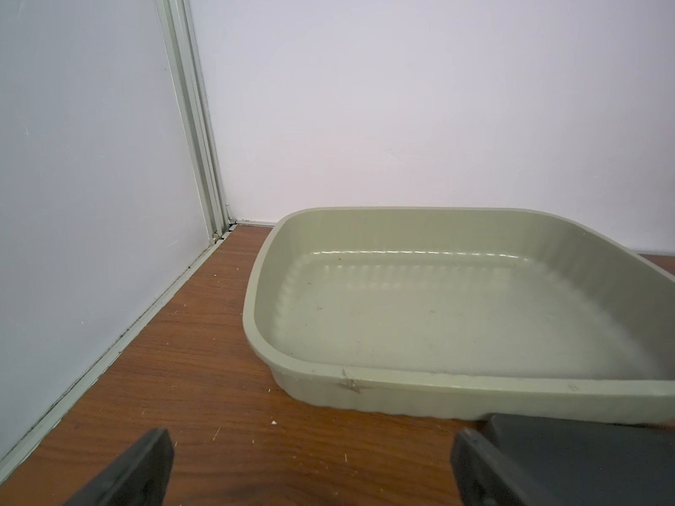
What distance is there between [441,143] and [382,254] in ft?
0.61

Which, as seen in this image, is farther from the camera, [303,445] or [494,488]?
[303,445]

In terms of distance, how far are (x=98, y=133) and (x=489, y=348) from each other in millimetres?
437

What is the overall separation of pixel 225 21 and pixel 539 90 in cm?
42.9

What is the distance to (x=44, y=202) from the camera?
23.3 centimetres

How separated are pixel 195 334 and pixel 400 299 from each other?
21.7cm

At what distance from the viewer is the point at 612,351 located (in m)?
0.26

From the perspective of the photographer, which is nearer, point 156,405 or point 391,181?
point 156,405

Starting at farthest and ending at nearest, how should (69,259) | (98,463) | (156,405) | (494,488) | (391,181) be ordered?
(391,181)
(69,259)
(156,405)
(98,463)
(494,488)

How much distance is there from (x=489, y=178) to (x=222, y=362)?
0.44m

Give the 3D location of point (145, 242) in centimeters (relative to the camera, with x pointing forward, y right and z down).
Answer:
(34.8, -25.2, -1.3)

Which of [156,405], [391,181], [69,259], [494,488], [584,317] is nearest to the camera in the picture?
[494,488]

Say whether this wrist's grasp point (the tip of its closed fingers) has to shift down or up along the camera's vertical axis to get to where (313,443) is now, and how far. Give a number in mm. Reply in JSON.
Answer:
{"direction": "down", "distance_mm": 71}

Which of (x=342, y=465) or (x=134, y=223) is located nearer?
(x=342, y=465)

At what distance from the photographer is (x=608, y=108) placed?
15.97 inches

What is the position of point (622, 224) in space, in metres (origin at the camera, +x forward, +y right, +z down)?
(0.467, 0.419, -0.038)

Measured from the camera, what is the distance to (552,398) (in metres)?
0.18

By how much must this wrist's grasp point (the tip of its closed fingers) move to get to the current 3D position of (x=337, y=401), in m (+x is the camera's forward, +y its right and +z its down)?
(0.115, 0.008, 0.049)

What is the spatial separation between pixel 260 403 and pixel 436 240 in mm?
278

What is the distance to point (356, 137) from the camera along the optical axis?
45.1 cm

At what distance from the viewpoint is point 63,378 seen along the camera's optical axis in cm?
23.8

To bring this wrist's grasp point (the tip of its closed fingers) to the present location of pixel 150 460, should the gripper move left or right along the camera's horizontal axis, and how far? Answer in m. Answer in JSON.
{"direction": "left", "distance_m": 0.044}

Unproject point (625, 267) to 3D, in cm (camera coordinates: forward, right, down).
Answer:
(29.7, 27.0, 1.3)

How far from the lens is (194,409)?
0.21 metres

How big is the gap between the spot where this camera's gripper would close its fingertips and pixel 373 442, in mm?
130

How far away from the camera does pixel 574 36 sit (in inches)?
14.76

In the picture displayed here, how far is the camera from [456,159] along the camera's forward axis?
45.3 cm
